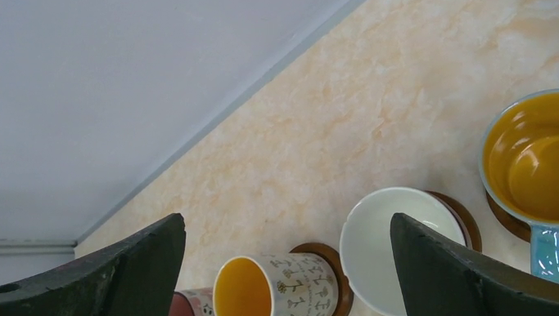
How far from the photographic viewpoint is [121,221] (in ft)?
2.642

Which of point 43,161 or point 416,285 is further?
point 43,161

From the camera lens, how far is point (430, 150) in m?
0.379

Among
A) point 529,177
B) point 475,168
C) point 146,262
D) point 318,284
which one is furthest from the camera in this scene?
point 318,284

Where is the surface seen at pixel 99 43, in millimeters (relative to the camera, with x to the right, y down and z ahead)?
(-237, -151, 481)

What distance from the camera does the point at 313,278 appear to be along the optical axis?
0.378 meters

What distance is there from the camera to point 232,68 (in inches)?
22.61

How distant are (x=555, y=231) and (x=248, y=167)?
0.420 m

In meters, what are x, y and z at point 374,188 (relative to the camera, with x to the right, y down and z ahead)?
(0.113, 0.036, 0.415)

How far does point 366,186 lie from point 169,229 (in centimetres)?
32.9

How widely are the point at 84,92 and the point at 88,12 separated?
0.144 metres

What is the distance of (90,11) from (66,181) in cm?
41.6

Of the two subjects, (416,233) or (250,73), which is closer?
(416,233)

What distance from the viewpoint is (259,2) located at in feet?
1.581

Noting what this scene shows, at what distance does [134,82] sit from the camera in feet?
1.816

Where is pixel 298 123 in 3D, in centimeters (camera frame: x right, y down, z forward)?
(2.8, -4.9, 51.3)

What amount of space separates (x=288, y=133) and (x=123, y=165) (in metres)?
0.388

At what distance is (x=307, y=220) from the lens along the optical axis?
0.471 m

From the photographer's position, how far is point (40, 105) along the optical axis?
54.6cm

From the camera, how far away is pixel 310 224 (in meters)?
0.465

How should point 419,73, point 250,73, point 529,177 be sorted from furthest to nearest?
point 250,73
point 419,73
point 529,177

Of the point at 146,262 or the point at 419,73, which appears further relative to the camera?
the point at 419,73

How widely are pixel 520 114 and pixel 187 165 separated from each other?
21.91 inches
